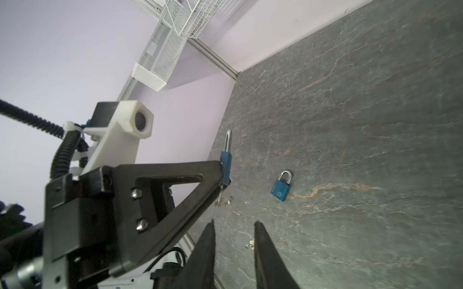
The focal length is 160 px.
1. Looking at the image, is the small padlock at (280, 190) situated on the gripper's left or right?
right
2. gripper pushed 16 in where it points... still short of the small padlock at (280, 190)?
Nope
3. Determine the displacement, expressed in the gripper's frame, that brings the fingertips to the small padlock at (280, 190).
4.2 in to the right, 6.7 in down, 8.4 in forward
